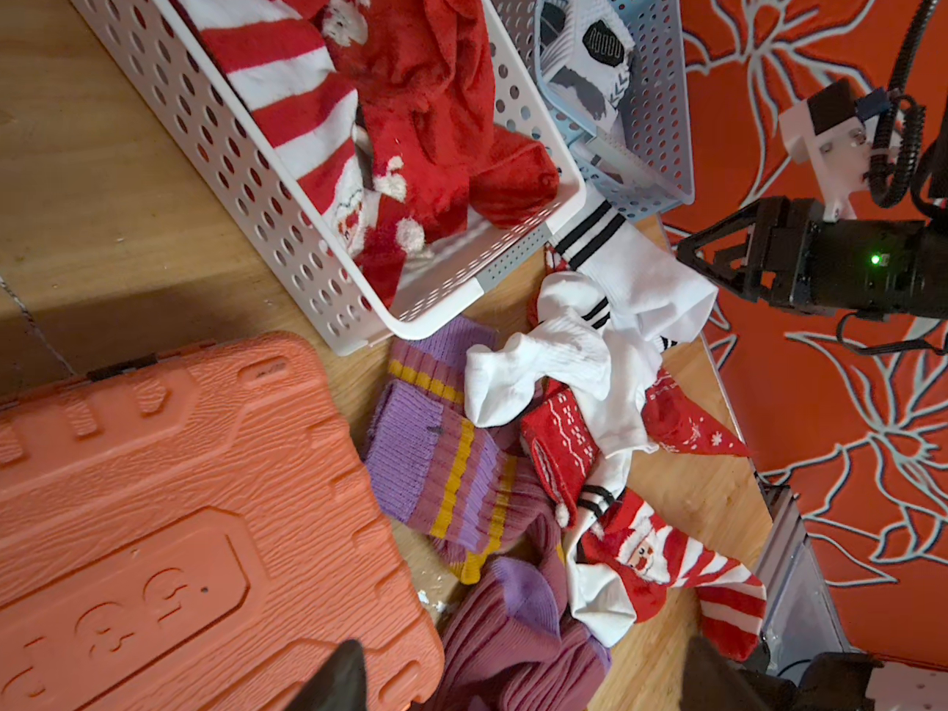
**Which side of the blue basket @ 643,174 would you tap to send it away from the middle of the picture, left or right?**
left

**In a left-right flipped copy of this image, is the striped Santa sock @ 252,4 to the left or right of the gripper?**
right

